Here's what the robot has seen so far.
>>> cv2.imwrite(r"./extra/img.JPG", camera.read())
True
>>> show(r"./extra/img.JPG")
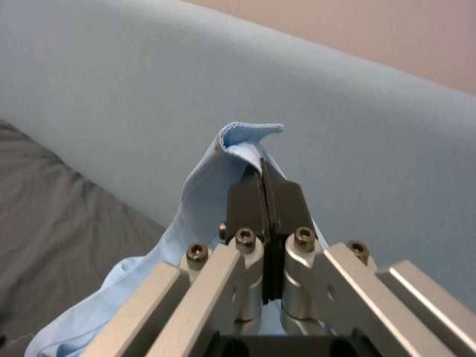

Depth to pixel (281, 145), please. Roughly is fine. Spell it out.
forty-five centimetres

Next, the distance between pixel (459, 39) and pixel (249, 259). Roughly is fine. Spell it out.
fifty-six centimetres

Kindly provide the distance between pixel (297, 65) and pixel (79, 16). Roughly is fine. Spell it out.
forty-nine centimetres

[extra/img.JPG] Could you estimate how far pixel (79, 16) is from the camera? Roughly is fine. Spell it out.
fifty-four centimetres

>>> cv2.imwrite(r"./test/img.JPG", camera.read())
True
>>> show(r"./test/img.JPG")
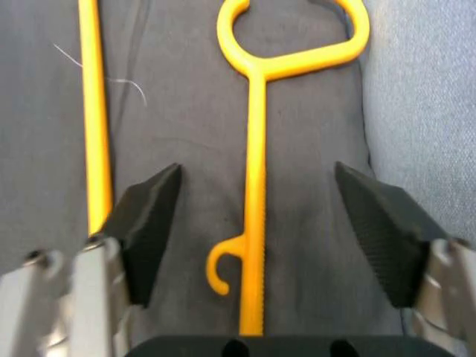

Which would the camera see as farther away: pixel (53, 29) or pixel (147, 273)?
pixel (53, 29)

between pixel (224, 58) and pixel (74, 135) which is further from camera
pixel (224, 58)

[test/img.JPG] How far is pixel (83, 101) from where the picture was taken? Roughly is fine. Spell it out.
fifteen centimetres

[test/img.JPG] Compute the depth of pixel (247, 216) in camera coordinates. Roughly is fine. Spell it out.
fourteen centimetres

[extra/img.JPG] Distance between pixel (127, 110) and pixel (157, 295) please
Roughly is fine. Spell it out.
fifty-five centimetres

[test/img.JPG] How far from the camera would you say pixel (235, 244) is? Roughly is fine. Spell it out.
fourteen centimetres

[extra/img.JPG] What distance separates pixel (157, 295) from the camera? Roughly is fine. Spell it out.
seven centimetres

